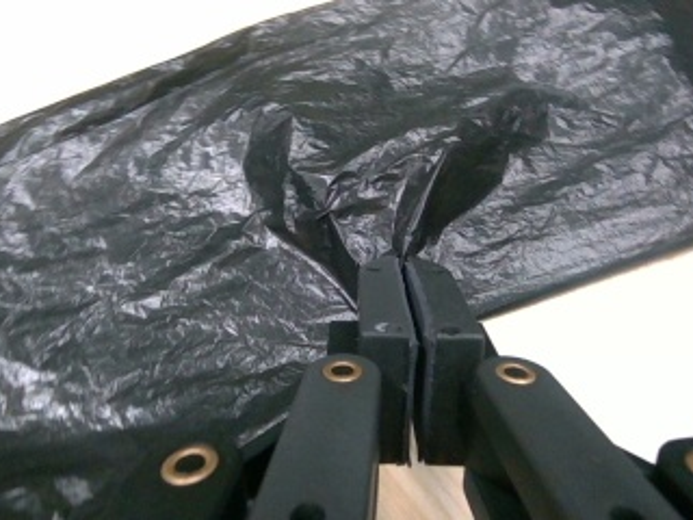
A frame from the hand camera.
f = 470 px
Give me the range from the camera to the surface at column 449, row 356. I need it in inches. Estimated at 3.1 inches.
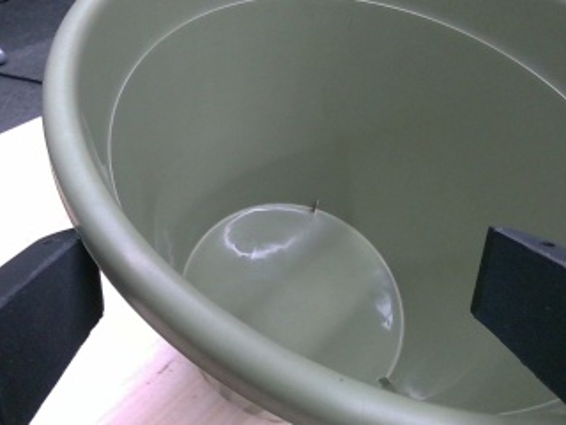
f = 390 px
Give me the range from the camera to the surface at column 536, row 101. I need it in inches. Estimated at 6.8 inches.
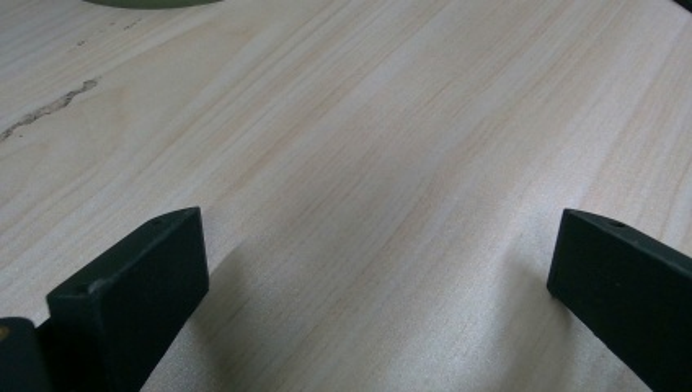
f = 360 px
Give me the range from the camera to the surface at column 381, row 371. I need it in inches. Estimated at 3.6 inches.
